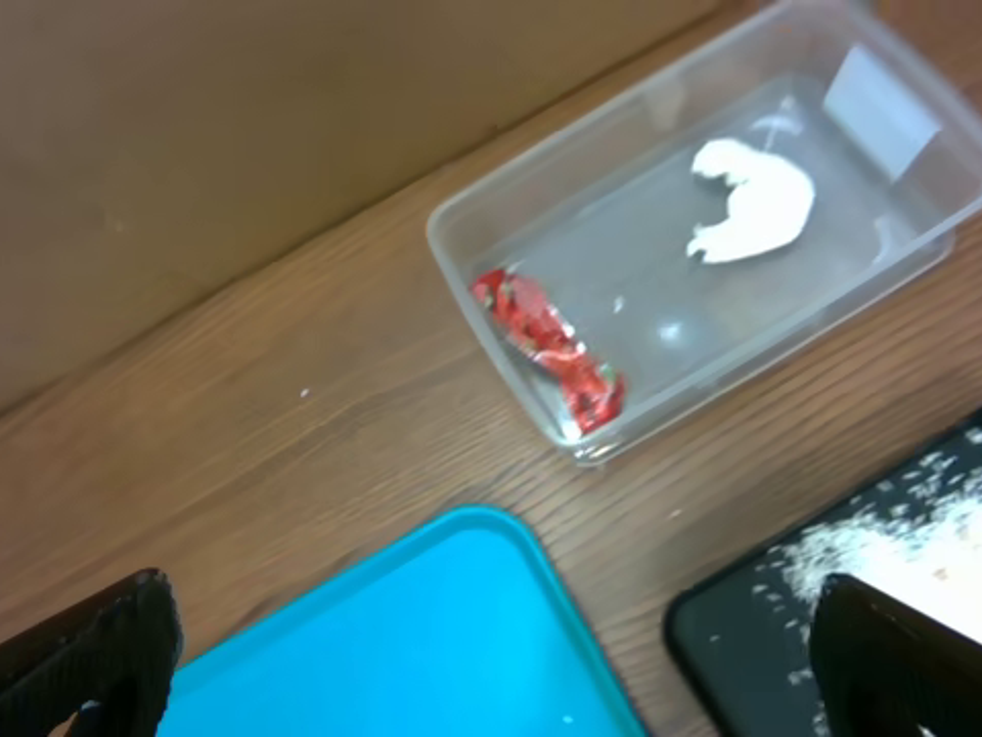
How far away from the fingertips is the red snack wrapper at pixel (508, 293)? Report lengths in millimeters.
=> 387 millimeters.
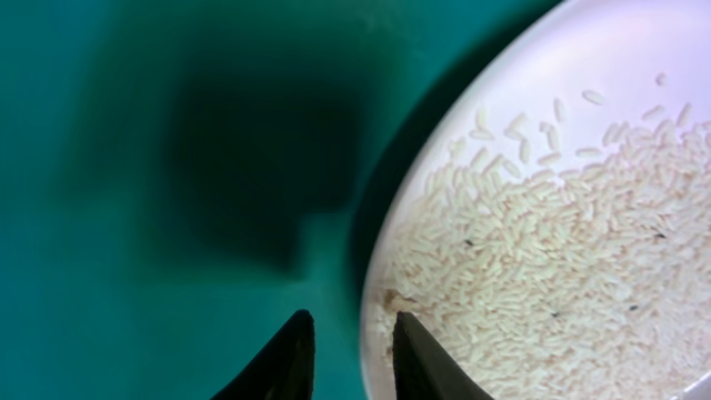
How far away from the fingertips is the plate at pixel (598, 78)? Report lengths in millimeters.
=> 94 millimeters.
